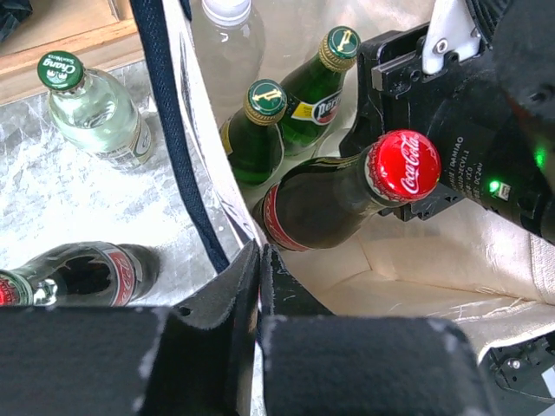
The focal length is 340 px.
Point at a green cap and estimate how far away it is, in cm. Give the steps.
Position in the image: (61, 69)
Edge pixels: (60, 51), (60, 90)
Size in pixels = 90 - 51 = 39 px
True size ≈ 2.6 cm
Depth = focal length · true size / size in pixels = 340 · 2.6 / 39 = 22.7 cm
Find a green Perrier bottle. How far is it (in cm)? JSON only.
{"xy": [313, 87], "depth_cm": 27.6}
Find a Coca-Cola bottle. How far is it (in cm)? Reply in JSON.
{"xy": [323, 199], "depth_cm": 17.4}
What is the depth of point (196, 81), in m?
0.141
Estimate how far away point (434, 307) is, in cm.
24.3
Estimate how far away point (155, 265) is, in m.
0.370
